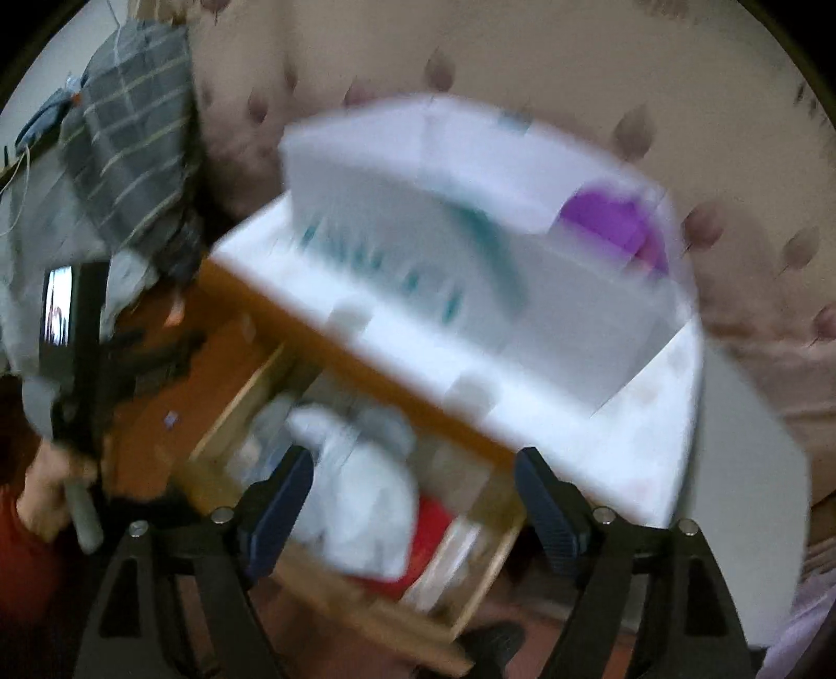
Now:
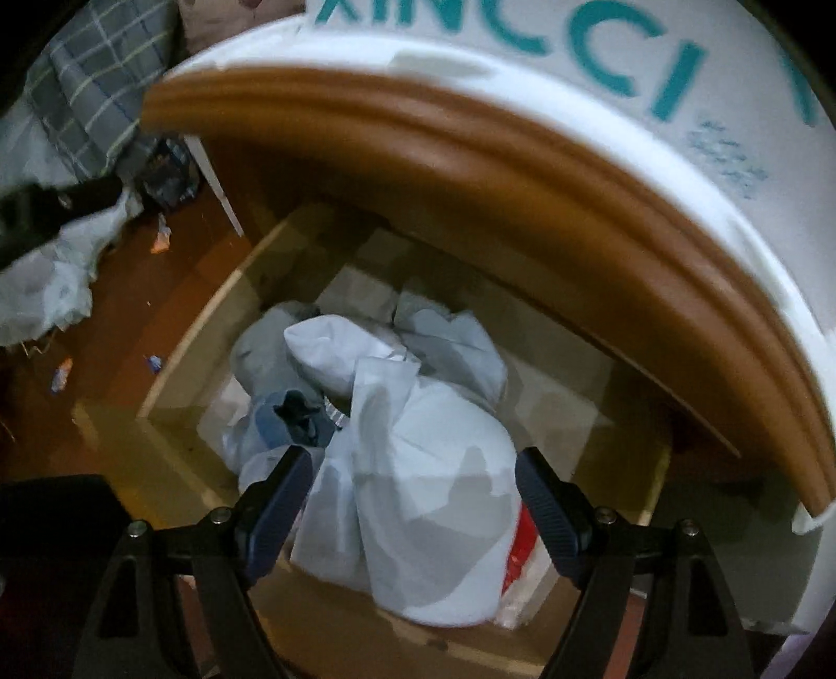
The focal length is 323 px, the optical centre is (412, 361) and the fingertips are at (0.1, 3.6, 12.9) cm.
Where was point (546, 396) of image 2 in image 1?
[446, 463]
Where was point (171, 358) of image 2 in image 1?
[215, 422]
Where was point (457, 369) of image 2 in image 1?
[385, 438]
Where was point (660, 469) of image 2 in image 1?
[518, 521]
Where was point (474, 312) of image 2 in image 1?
[401, 403]
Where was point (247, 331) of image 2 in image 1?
[263, 408]
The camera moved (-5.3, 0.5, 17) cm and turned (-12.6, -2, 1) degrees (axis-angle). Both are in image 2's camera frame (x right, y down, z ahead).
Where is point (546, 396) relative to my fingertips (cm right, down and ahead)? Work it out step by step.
Same point in image 1: (446, 463)
Lens distortion: too large to triangulate
Depth by eye: about 26.5 cm
Right of the camera: about 11.7 cm
Down from the camera: about 3.1 cm
Offset = (right, down, depth) - fingertips = (11.7, 3.1, 26.5) - (0.1, 3.6, 12.9) = (11.6, -0.5, 13.6) cm
Would the fingertips close on that exact spot? no
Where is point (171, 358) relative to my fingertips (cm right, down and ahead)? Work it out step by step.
Same point in image 1: (215, 422)
Lens distortion: too large to triangulate
Depth by eye: about 19.3 cm
Right of the camera: about -18.1 cm
Down from the camera: about -0.2 cm
Offset = (right, down, depth) - fingertips = (-18.1, -0.2, 19.3) - (0.1, 3.6, 12.9) = (-18.2, -3.8, 6.4) cm
Would the fingertips close on that exact spot? no
